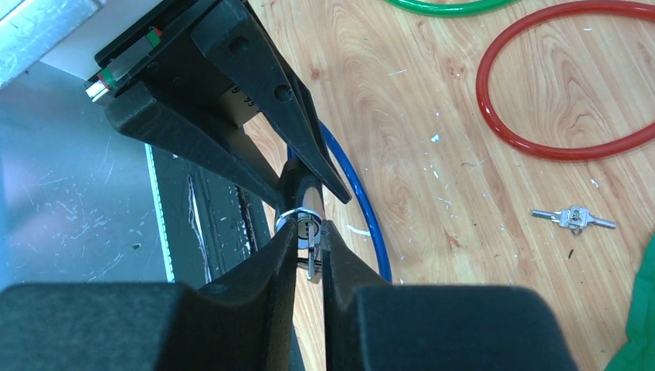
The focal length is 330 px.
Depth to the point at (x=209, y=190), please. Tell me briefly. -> Estimated at 449mm.
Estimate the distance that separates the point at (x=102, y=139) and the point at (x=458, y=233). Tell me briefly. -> Roughly 528mm.
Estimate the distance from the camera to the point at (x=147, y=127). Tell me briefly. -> Looks like 131mm.
